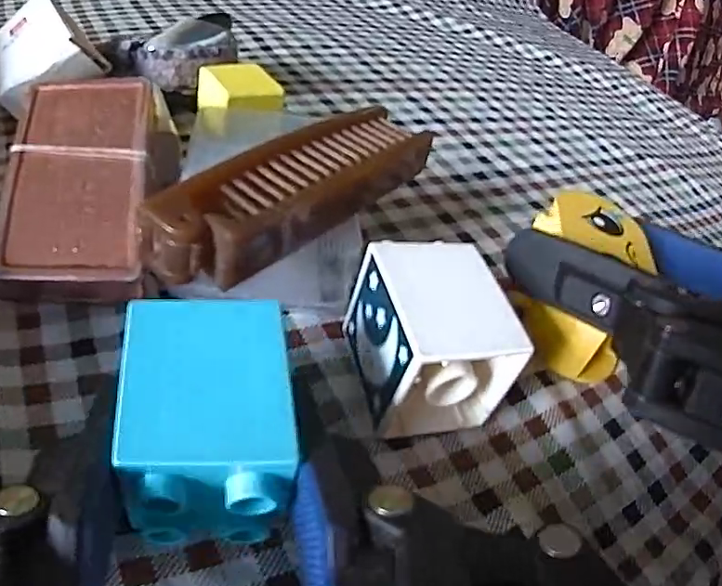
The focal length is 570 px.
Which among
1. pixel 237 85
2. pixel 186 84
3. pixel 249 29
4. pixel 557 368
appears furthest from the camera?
pixel 249 29

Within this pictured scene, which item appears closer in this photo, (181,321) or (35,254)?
(181,321)

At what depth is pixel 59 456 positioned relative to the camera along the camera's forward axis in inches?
3.18

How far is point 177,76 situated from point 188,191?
0.401 feet

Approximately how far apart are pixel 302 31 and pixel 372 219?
0.663 ft

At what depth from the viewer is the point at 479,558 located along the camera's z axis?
7.9cm

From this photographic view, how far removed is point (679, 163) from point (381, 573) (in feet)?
1.213

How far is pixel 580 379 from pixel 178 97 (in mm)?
194

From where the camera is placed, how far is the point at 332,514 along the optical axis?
0.080 m

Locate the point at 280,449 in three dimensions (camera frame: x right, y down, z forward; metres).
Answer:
(-0.013, 0.026, 0.092)

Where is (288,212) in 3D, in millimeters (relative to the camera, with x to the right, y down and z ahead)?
(-17, -19, 131)

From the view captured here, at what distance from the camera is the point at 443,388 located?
0.427 ft

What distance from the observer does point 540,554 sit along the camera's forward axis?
7.5 cm

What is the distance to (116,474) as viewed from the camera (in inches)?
3.35

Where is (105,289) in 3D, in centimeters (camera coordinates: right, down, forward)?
(-6.5, 0.0, 13.5)

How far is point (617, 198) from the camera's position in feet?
0.885

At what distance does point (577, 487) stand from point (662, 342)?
58 millimetres

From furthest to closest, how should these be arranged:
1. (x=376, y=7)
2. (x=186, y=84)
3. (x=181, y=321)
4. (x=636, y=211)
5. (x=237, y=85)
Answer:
(x=376, y=7) → (x=636, y=211) → (x=186, y=84) → (x=237, y=85) → (x=181, y=321)

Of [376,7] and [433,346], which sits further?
[376,7]

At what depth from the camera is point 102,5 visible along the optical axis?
327 millimetres

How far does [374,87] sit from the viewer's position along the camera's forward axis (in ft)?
0.972

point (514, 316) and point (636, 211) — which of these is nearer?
point (514, 316)
